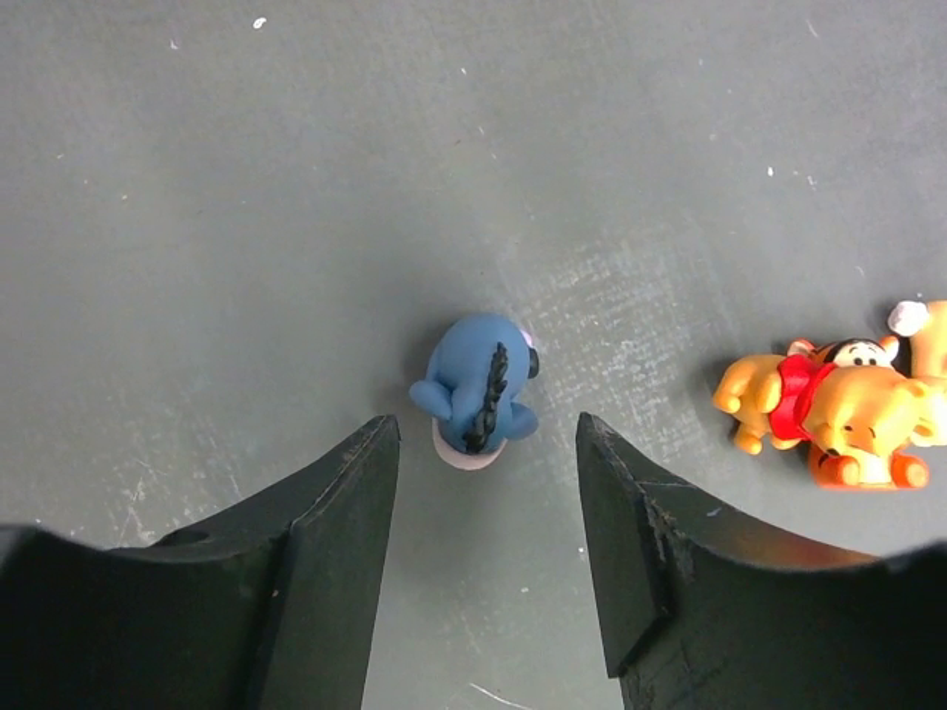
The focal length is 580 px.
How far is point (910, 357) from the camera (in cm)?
20.0
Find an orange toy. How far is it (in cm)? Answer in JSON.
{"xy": [847, 410], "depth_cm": 15.4}
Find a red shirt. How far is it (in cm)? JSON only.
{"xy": [801, 373], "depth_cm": 16.4}
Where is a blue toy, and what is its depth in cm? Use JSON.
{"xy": [481, 363], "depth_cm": 14.5}
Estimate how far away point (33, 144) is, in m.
0.153
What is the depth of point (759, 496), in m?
0.193
